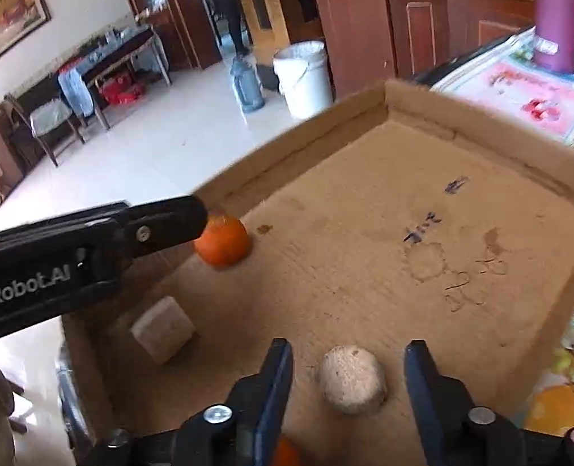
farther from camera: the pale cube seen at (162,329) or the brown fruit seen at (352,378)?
the pale cube
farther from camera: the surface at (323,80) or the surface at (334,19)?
the surface at (323,80)
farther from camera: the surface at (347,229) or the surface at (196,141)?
the surface at (196,141)
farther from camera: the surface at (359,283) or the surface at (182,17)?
the surface at (182,17)
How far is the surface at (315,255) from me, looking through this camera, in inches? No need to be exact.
roughly 8 inches
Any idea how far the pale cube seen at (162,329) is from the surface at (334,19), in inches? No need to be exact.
roughly 64 inches
